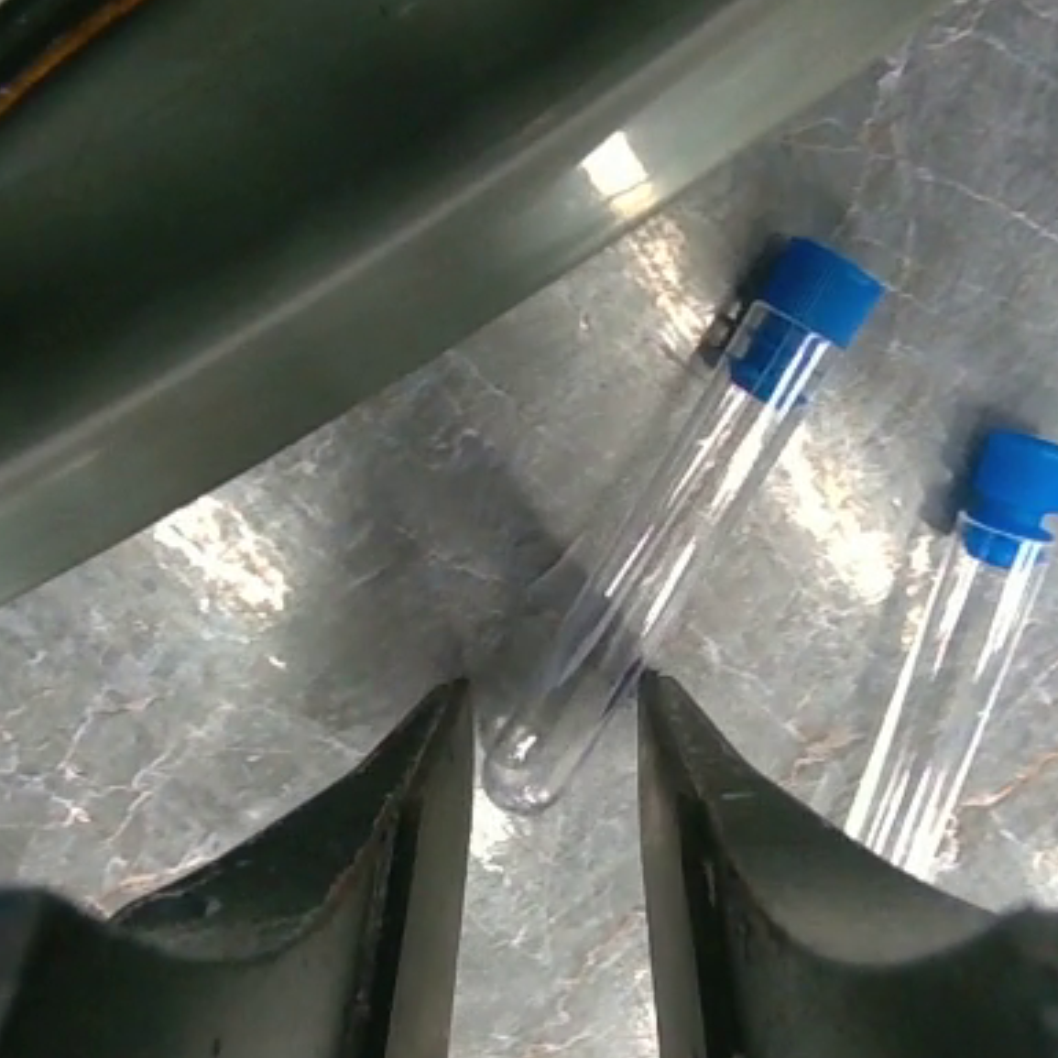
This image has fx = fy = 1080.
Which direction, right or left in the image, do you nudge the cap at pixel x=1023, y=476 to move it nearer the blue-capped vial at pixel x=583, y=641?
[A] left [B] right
A
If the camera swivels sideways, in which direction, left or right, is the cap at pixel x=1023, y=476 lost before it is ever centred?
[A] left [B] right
A
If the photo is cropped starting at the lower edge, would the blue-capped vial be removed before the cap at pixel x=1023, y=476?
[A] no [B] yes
B
